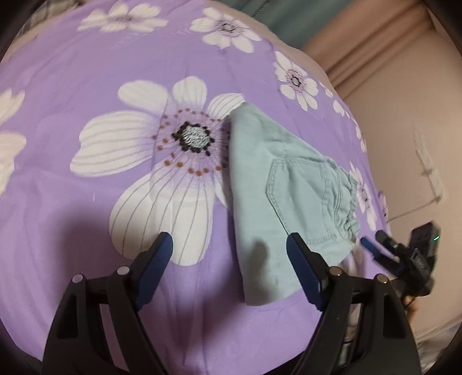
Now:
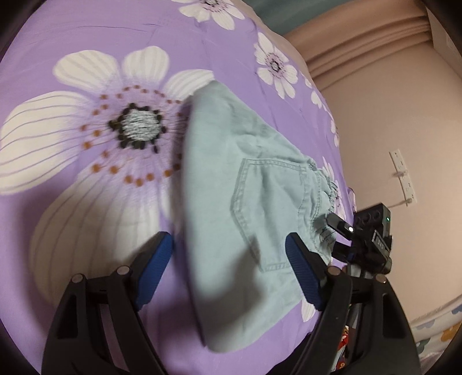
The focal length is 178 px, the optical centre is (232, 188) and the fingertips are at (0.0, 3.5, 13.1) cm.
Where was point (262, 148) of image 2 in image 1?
[287, 151]
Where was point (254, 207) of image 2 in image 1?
[283, 193]
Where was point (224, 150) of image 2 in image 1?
[258, 153]
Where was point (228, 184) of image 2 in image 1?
[262, 176]
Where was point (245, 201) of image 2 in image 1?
[276, 188]
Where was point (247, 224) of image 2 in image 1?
[277, 203]
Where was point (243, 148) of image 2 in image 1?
[272, 151]
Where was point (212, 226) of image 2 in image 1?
[252, 202]
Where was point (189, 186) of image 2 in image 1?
[236, 175]
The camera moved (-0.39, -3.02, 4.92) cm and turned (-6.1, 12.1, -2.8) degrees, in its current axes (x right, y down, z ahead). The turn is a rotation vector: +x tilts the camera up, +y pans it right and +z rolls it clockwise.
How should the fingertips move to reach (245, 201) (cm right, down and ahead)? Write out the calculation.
Match in image 1: (276, 188)
Lens distortion: small
Without the rotation = (276, 188) rotated by (6.1, -12.1, 2.8) degrees = (238, 170)
Disparity in y = 170 − 201 = -31 px
Pixels from centre = 170 − 188 = -18 px
Depth = (focal length × move down − pixels from centre × move ahead) ÷ disparity = (178 × (-3.02) − (-18) × 4.92) ÷ (-31) = (-537.56 − (-88.56)) ÷ (-31) = -449 ÷ (-31) = 14.5 cm
Right of the camera = (x − centre x) × depth ÷ focal length = (245 − 232) × 14.5 ÷ 178 = 1.1 cm
Down from the camera = (y − centre y) × depth ÷ focal length = (201 − 188) × 14.5 ÷ 178 = 1.1 cm
Offset = (right, down, depth) − fingertips = (1.1, 1.1, 14.5) − (0.0, 3.5, 13.1) = (1.1, -2.4, 1.4) cm
Would closing now pinch that exact spot? no
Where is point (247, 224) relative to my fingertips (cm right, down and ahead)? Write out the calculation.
Match in image 1: (277, 203)
Lens distortion: small
Without the rotation = (277, 203) rotated by (6.1, -12.1, 2.8) degrees = (238, 185)
Disparity in y = 185 − 224 = -39 px
Pixels from centre = 185 − 188 = -3 px
Depth = (focal length × move down − pixels from centre × move ahead) ÷ disparity = (178 × (-3.02) − (-3) × 4.92) ÷ (-39) = (-537.56 − (-14.76)) ÷ (-39) = -522.8 ÷ (-39) = 13.4 cm
Right of the camera = (x − centre x) × depth ÷ focal length = (247 − 232) × 13.4 ÷ 178 = 1.1 cm
Down from the camera = (y − centre y) × depth ÷ focal length = (224 − 188) × 13.4 ÷ 178 = 2.7 cm
Offset = (right, down, depth) − fingertips = (1.1, 2.7, 13.4) − (0.0, 3.5, 13.1) = (1.1, -0.8, 0.3) cm
Would closing now pinch that exact spot? maybe
